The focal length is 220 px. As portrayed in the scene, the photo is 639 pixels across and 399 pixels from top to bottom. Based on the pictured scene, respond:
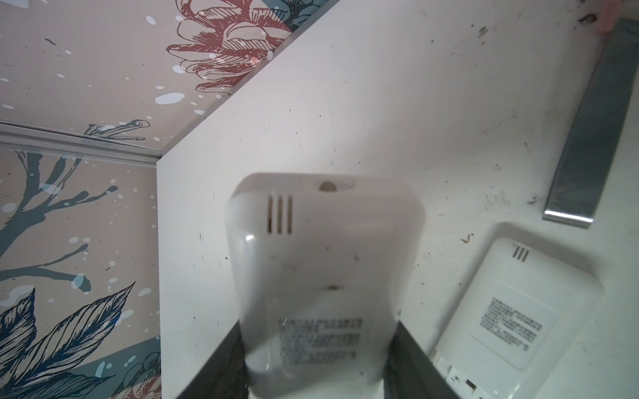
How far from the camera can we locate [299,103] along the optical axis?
29.0cm

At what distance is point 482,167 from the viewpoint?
6.69 inches

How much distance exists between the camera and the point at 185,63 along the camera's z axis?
374mm

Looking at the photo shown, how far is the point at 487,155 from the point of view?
0.17m

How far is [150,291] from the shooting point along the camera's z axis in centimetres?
60.2

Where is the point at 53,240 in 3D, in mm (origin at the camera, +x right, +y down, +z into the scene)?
(-577, 91, 488)

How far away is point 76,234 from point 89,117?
25.3 centimetres

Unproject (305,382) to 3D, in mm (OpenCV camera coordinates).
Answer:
(-4, 57, 73)

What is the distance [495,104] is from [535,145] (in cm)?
3.8

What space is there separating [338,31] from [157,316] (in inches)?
29.36

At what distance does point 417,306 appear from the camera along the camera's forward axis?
194 millimetres

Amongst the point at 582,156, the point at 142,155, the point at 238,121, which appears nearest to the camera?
the point at 582,156

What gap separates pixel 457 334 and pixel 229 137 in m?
0.39

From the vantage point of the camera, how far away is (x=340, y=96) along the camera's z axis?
0.25m

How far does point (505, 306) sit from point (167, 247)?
2.066 feet

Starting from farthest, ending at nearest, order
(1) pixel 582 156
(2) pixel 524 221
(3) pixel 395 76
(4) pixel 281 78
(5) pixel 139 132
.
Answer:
1. (5) pixel 139 132
2. (4) pixel 281 78
3. (3) pixel 395 76
4. (2) pixel 524 221
5. (1) pixel 582 156

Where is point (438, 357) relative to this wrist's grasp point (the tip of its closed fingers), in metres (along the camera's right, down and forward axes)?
(0.093, 0.066, 0.078)

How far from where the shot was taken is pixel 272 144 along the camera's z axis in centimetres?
32.0

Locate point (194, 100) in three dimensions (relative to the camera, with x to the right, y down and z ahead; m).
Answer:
(-0.253, -0.183, 0.459)

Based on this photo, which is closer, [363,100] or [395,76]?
[395,76]

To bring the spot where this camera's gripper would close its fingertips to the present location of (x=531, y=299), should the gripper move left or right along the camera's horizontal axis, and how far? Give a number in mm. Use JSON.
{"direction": "right", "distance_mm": 133}

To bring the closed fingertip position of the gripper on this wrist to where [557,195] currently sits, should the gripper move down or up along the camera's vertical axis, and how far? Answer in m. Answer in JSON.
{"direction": "up", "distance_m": 0.051}

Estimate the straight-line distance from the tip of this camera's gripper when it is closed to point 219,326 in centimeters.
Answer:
37.1

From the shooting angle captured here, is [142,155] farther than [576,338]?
Yes

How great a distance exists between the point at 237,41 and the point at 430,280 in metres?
0.39

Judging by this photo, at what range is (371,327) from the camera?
68 millimetres

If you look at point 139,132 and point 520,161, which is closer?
point 520,161
